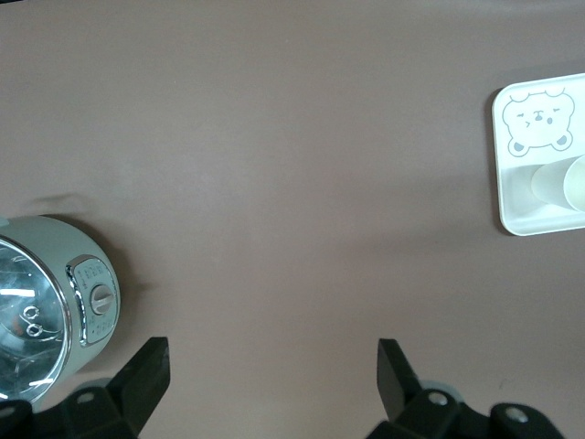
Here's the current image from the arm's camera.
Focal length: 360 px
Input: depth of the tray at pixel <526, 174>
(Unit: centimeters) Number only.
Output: 52.4
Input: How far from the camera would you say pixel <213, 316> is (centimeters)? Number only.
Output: 56.5
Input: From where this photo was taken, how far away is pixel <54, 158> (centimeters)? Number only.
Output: 54.2
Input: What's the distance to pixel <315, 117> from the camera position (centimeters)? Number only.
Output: 52.4
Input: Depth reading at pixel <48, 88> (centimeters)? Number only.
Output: 53.0
